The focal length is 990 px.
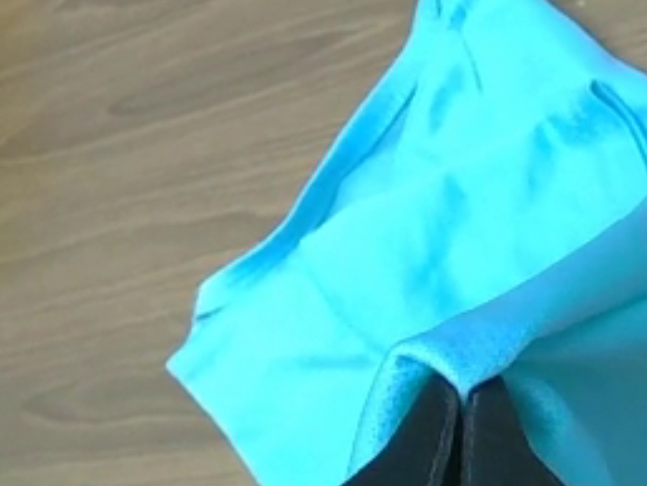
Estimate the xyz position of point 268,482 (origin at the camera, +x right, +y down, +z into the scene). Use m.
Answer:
(-0.022, 0.098, 0.413)

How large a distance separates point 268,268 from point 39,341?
0.545 ft

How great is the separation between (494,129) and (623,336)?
0.698ft

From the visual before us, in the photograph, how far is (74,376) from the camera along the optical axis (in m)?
0.517

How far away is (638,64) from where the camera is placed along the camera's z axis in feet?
1.149

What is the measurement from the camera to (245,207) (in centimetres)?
46.4

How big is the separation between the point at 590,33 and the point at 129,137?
256 mm

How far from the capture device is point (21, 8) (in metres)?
0.615

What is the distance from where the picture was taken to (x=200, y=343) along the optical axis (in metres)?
0.452

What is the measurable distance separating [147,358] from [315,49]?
165mm

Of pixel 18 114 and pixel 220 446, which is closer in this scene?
pixel 220 446

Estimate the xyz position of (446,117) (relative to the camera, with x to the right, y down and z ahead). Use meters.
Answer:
(0.049, -0.050, 0.391)

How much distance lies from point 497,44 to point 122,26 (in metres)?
0.245

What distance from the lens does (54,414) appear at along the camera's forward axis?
521mm

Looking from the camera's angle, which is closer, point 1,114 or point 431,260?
point 431,260

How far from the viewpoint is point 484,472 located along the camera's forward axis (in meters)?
0.101

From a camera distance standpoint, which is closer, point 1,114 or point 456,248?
point 456,248

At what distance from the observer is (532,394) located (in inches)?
5.78

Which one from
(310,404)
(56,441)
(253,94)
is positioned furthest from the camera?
(56,441)

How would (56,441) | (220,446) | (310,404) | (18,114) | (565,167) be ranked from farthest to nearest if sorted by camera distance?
(18,114), (56,441), (220,446), (310,404), (565,167)

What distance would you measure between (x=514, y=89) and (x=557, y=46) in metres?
0.023

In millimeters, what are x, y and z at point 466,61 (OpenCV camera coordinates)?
(57, -72, 390)

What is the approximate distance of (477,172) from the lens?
0.372 metres
